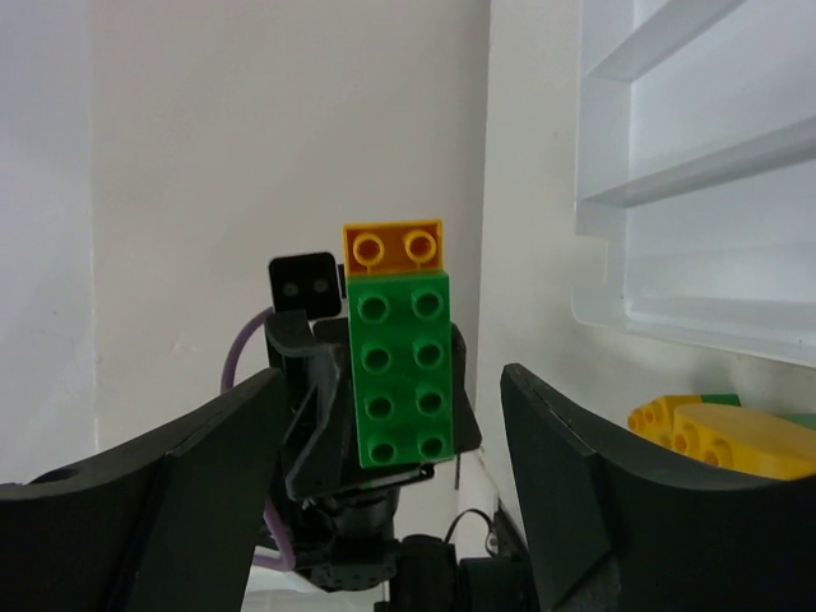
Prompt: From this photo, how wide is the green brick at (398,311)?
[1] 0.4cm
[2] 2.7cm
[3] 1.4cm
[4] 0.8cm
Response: 2

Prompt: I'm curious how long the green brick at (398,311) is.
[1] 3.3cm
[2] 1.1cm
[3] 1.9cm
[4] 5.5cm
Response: 4

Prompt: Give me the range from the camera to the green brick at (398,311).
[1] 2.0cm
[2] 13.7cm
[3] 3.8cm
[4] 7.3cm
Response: 2

